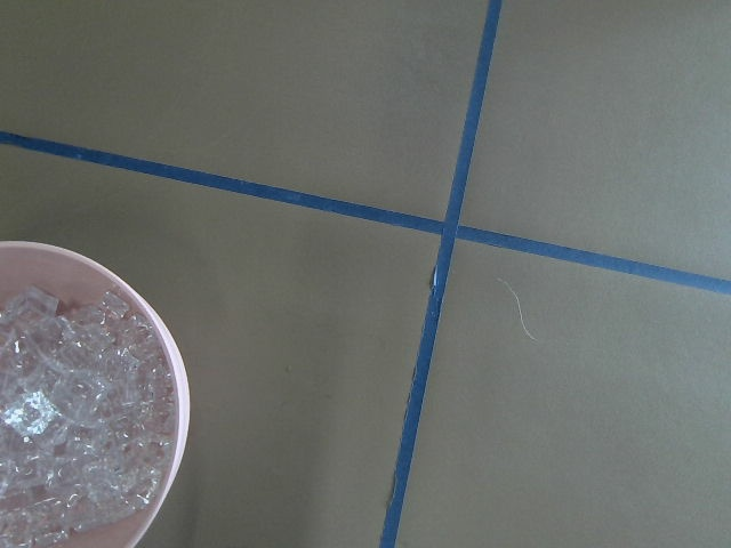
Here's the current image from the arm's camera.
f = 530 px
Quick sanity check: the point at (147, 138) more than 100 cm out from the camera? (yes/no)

no

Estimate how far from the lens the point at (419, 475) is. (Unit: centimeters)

37.5 cm from the camera.

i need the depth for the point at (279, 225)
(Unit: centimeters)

It's about 39.6 cm away.

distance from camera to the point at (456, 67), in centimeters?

Close to 41.1 cm.

